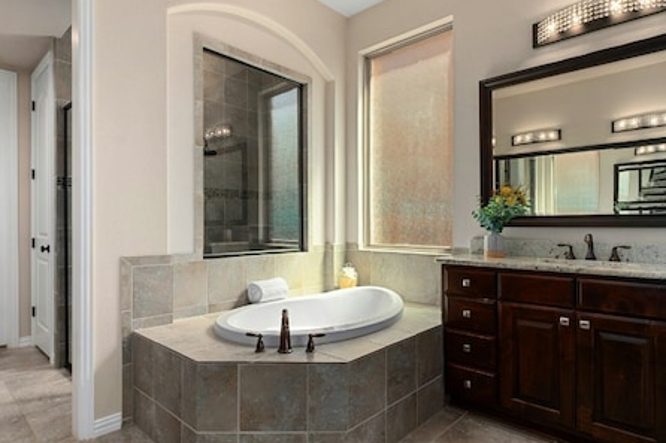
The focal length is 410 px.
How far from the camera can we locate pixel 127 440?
2.03m

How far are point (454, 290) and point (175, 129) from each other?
1.97 metres

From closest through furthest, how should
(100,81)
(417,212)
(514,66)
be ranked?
1. (100,81)
2. (514,66)
3. (417,212)

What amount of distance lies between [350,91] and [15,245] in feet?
11.0

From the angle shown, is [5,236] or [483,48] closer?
[483,48]

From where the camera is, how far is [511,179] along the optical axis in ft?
8.97

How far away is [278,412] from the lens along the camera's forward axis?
178 cm

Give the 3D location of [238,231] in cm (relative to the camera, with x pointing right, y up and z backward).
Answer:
(-70, -8, -298)

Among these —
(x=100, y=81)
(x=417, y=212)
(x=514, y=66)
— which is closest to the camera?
(x=100, y=81)

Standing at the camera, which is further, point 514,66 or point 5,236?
point 5,236

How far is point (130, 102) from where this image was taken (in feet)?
7.38

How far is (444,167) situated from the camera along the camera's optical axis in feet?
10.5

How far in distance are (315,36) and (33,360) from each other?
357 centimetres

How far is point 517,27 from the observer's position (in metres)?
2.75

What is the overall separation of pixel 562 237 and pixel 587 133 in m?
0.62

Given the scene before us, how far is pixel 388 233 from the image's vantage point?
3553mm

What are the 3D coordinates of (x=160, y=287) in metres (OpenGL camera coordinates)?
(-1.03, -0.39, -2.37)

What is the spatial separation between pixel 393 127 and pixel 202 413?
2.65 meters

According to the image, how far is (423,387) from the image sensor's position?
2.33 meters

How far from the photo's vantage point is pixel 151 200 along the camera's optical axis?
7.64 ft

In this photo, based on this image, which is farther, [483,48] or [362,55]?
[362,55]

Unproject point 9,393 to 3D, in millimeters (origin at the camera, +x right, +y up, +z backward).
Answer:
(-2153, -1144, -2570)

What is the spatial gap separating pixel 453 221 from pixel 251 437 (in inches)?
79.6
